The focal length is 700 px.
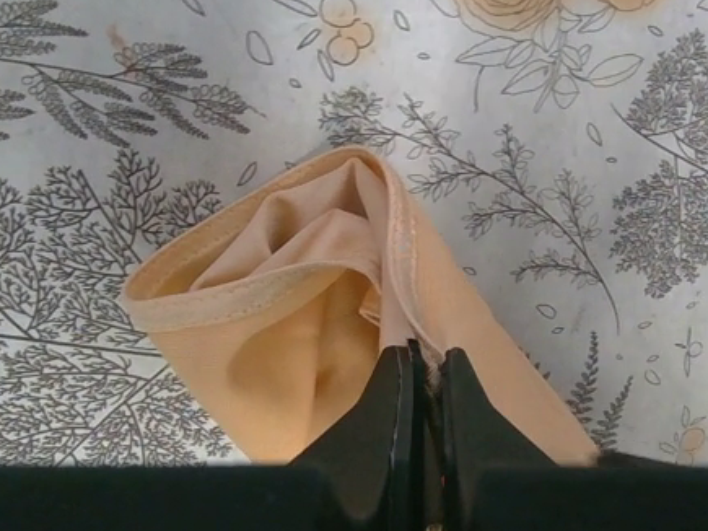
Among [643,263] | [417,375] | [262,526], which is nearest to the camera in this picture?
[262,526]

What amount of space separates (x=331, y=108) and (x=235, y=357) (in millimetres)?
69

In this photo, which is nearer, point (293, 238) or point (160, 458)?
point (293, 238)

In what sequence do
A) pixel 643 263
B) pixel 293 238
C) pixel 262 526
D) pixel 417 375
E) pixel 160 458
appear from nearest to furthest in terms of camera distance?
pixel 262 526 < pixel 417 375 < pixel 293 238 < pixel 160 458 < pixel 643 263

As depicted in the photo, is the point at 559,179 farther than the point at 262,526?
Yes

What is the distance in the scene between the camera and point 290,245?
6.96 inches

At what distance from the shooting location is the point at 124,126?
17.5 cm

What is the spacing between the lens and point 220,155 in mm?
184

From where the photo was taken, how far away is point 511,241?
21.6 cm

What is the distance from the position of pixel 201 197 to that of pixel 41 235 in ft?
0.12

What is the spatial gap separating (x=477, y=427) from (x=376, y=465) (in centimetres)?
1.8

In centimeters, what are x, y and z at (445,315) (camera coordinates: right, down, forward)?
(2.1, 1.1, 15.8)

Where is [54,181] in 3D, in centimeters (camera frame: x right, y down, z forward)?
(-7.0, -2.0, 17.5)

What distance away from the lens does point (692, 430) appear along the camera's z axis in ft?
0.87

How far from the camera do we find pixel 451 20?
0.19 m

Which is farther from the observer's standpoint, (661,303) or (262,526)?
(661,303)

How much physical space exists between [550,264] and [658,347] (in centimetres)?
6.2

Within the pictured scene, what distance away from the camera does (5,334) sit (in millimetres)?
182

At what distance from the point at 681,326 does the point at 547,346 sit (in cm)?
5.9

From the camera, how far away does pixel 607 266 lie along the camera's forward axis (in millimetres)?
229

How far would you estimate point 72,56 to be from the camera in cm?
16.8

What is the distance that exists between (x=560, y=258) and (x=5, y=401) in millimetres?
163

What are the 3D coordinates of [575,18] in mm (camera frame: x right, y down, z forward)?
(65, -73, 199)
